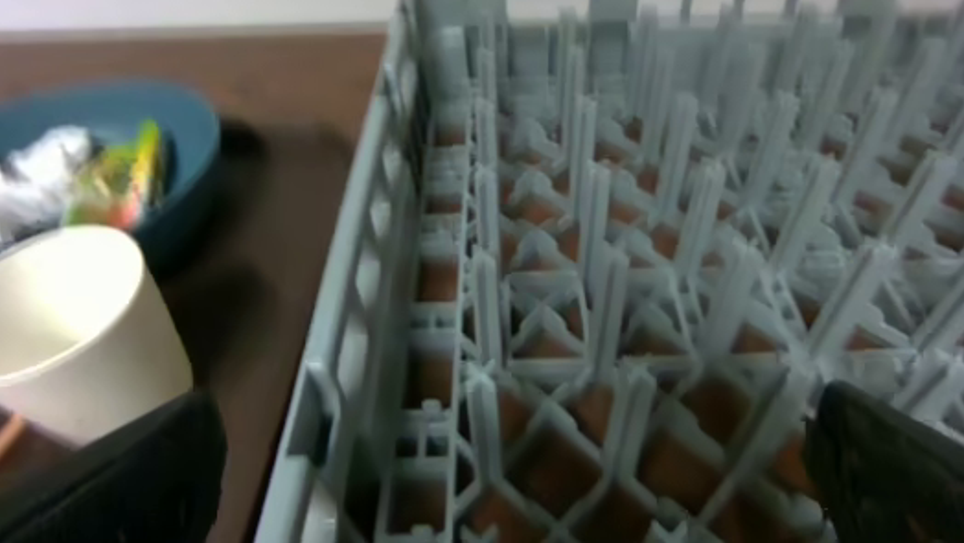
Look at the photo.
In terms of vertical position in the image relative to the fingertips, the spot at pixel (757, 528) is further down.
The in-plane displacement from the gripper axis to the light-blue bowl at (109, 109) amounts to 0.28 metres to the left and 0.03 metres down.
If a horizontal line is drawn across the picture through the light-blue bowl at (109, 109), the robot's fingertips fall below it.
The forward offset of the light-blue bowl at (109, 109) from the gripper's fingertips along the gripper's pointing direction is 0.34 metres.
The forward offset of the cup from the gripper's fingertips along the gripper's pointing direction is 0.14 metres.
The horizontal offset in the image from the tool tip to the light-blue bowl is 0.28 metres to the left.
